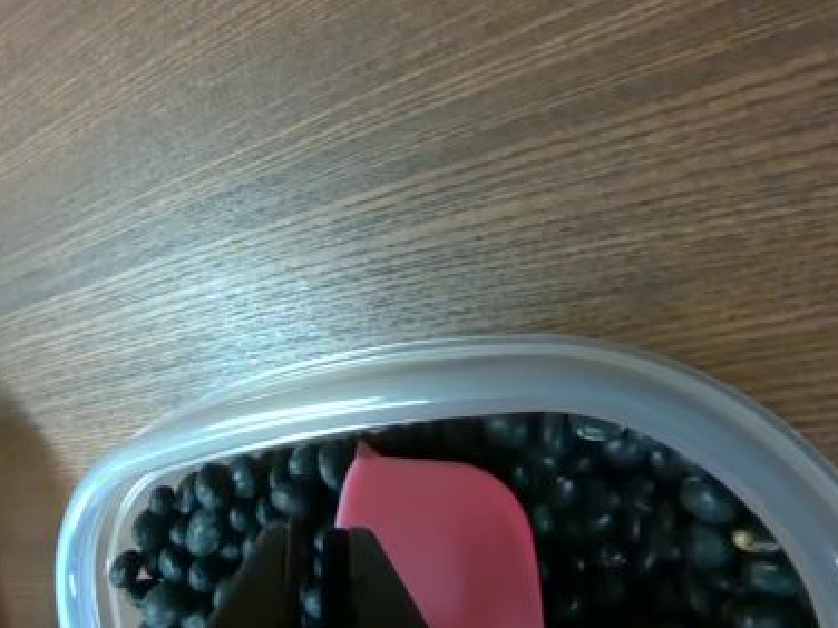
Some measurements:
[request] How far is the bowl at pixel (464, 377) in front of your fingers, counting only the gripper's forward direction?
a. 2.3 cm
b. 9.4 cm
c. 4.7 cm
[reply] a
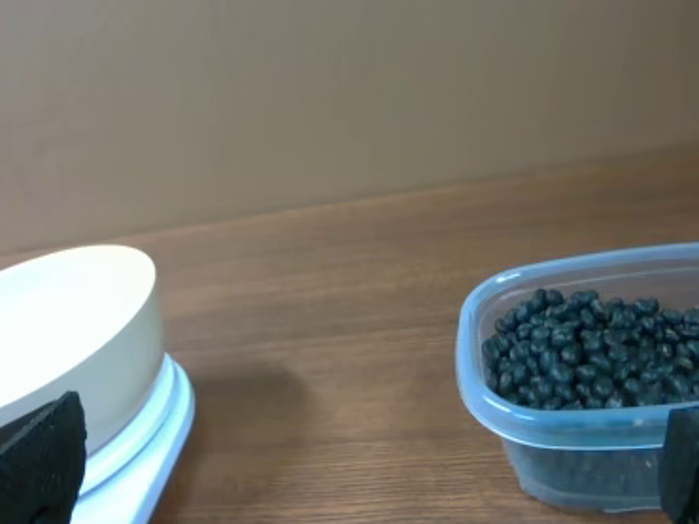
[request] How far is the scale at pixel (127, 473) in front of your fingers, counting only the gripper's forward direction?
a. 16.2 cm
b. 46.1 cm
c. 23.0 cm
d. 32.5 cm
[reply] a
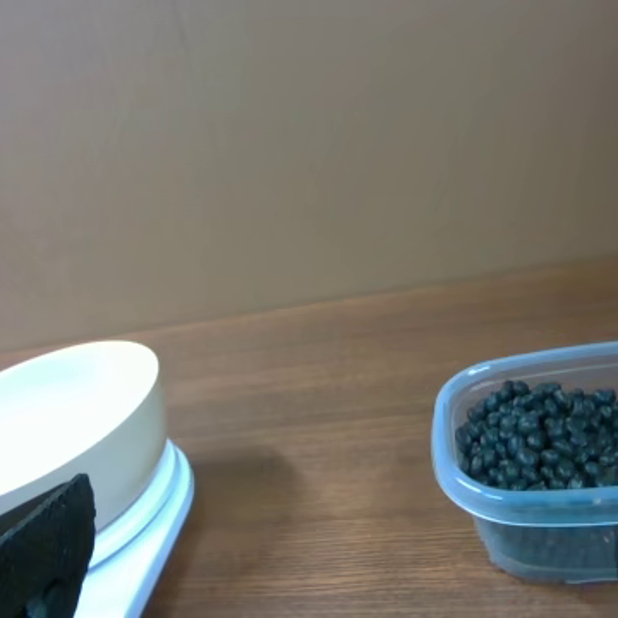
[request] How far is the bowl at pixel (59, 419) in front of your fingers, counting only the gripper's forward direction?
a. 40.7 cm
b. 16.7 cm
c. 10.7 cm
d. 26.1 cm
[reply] d
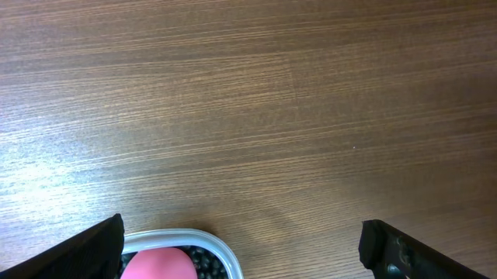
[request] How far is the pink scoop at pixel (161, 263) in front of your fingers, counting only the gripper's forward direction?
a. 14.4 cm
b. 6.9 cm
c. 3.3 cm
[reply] b
